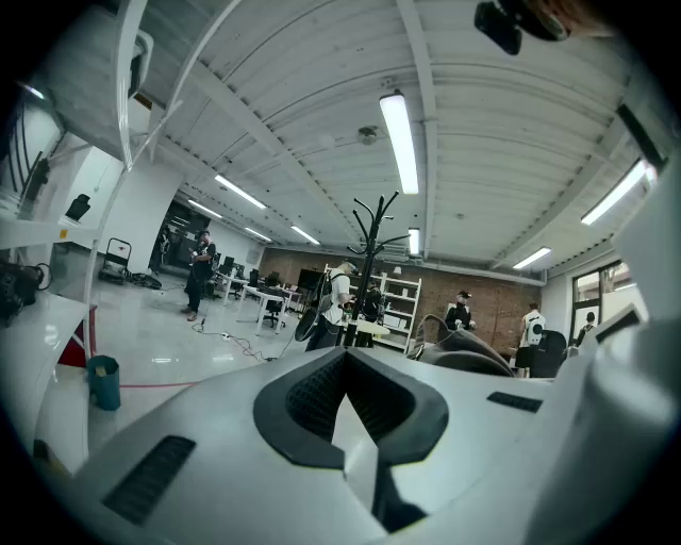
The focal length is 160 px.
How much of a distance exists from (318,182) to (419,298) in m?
3.889

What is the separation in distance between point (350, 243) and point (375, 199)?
238.6cm

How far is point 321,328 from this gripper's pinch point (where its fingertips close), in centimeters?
192.1

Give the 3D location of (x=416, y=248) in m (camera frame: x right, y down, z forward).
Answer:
(1.627, -0.492, 3.333)

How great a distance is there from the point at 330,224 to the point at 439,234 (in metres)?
2.739

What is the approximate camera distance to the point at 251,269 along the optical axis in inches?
222.54

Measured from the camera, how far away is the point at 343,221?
3.746m

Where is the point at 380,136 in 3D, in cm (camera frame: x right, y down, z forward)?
(43.0, -153.2, 149.2)

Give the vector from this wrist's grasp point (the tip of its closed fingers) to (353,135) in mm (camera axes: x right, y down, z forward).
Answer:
(123, -1647, 1449)

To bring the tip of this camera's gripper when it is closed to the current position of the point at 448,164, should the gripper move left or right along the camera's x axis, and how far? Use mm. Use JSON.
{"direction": "right", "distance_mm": 1280}

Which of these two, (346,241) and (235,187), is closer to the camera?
(235,187)

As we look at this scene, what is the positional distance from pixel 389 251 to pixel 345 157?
3085 millimetres

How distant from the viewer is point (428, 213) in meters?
2.336

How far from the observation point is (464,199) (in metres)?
1.974

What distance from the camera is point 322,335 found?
1.891 metres

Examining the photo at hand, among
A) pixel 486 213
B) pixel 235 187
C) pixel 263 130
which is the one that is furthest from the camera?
pixel 235 187

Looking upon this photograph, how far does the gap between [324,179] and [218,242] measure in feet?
14.618

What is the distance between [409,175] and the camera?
1.556 meters

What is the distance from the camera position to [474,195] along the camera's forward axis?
1810 mm

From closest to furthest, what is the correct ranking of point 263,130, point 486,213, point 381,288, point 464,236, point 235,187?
point 263,130
point 486,213
point 235,187
point 464,236
point 381,288

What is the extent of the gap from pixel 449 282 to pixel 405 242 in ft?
5.778

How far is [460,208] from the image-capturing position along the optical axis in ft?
7.163

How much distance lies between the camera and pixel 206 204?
391.5 centimetres

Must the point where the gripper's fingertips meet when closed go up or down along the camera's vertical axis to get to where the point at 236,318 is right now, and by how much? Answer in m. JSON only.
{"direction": "down", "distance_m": 0.998}

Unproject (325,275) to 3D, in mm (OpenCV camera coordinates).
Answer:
(-213, 52, 1930)

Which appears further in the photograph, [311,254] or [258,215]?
[311,254]

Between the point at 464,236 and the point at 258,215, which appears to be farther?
the point at 258,215
